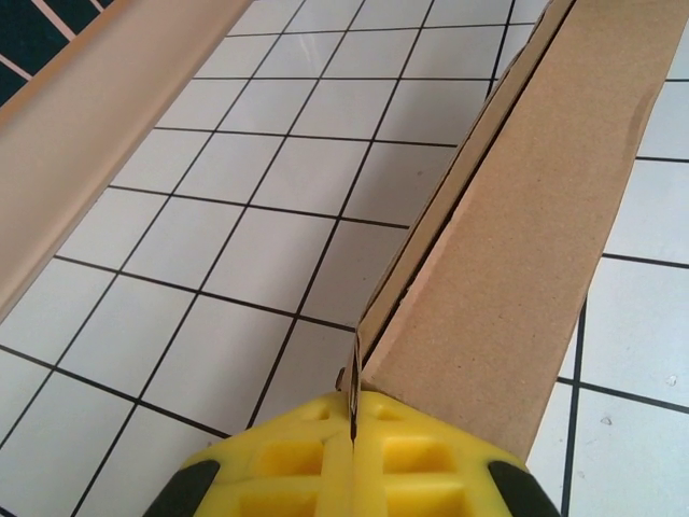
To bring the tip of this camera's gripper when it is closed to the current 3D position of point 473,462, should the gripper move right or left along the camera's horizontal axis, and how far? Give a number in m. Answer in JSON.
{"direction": "right", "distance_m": 0.018}

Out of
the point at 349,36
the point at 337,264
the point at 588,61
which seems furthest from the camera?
the point at 349,36

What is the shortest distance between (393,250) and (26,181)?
1.316ft

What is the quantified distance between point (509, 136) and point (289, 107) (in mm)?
382

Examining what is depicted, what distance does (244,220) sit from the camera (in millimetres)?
412

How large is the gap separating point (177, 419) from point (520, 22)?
1.748 feet

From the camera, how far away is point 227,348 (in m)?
0.339

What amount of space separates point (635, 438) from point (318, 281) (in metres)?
0.234

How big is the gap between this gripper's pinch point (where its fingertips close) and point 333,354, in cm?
22.3

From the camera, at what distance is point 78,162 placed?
1.634 ft

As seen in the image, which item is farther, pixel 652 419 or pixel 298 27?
pixel 298 27

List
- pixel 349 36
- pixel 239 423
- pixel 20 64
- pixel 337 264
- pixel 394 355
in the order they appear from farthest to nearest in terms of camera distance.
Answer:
pixel 349 36 > pixel 20 64 > pixel 337 264 > pixel 239 423 > pixel 394 355

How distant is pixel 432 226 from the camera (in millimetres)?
140

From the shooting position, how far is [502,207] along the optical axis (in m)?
0.144

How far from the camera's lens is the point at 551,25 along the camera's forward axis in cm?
18.6

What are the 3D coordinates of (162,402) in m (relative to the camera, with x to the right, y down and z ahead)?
(-0.139, 0.109, 0.327)

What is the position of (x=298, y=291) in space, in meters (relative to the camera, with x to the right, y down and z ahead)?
(-0.036, 0.025, 0.352)

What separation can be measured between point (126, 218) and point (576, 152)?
43.9cm

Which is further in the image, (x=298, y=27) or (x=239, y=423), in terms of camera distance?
(x=298, y=27)

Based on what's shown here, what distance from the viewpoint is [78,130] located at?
0.493m

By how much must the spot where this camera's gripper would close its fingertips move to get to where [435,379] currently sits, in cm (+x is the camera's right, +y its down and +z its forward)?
(2.5, -0.1, 2.5)

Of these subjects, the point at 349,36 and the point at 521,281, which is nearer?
the point at 521,281

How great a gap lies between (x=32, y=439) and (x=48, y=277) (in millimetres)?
170

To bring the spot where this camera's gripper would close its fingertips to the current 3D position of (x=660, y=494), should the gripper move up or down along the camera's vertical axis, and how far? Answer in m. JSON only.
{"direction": "down", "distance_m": 0.090}

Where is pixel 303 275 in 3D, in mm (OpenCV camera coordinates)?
(-33, 12, 360)

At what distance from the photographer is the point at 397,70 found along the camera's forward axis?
484 millimetres

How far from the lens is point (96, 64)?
1.641 feet
